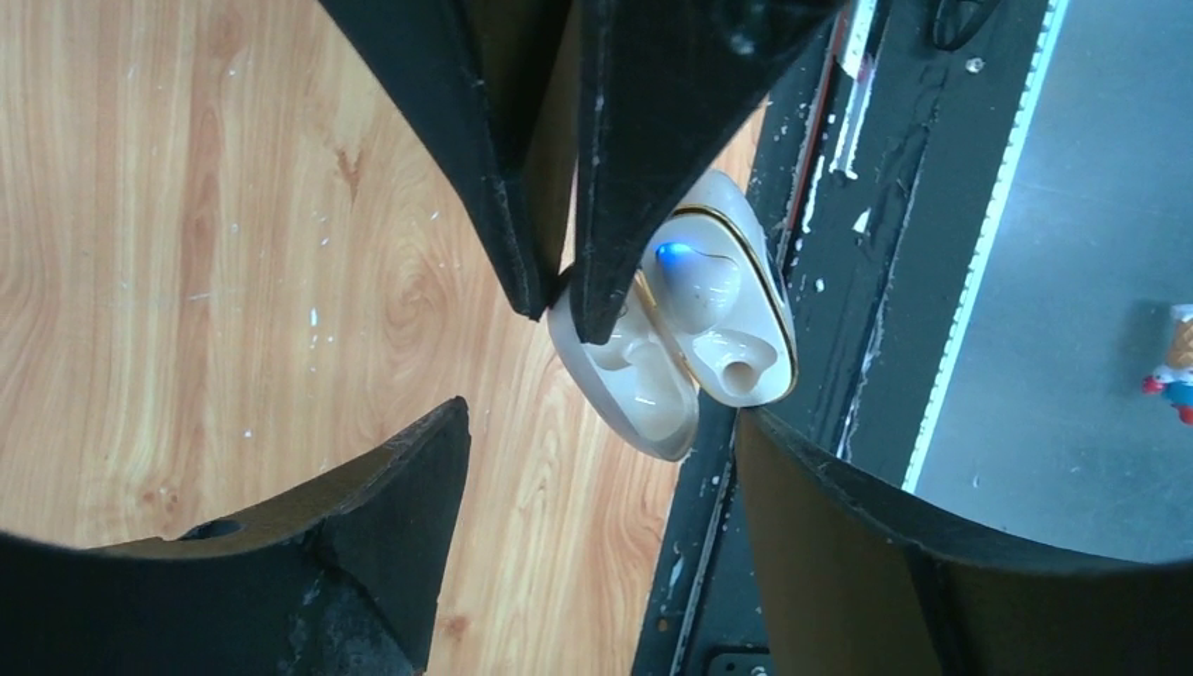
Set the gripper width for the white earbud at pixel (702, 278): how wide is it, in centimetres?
Approx. 1.5 cm.

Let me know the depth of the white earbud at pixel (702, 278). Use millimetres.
Approx. 112 mm.

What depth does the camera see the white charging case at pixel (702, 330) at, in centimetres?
Approx. 12.0 cm.

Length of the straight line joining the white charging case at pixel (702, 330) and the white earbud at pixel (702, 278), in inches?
Approx. 0.5 in.

